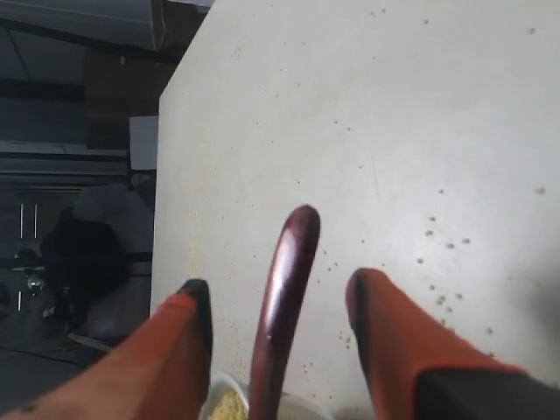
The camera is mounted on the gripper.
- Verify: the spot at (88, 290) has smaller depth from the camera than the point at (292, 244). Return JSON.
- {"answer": false}
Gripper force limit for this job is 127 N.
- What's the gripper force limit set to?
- It's set to 127 N.
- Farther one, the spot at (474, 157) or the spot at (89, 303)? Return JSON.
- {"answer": "spot at (89, 303)"}
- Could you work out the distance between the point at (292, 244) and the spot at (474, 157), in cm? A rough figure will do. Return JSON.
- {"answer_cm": 7}
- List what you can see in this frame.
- Two blurry gripper fingers, a shiny dark reddish rod-like object between them, a pale speckled surface, part of a white-rimmed container with something yellowish in it, and dark clutter off to the left.
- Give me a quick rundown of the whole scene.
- The camera looks past two blurry gripper fingers at a pale, speckled surface, with a slim glossy object standing between the fingertips. Part of a container with yellowish contents shows at the bottom edge. The area beyond the surface on the left is dark and cluttered.
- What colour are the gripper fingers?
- They're reddish-orange with dark tips.
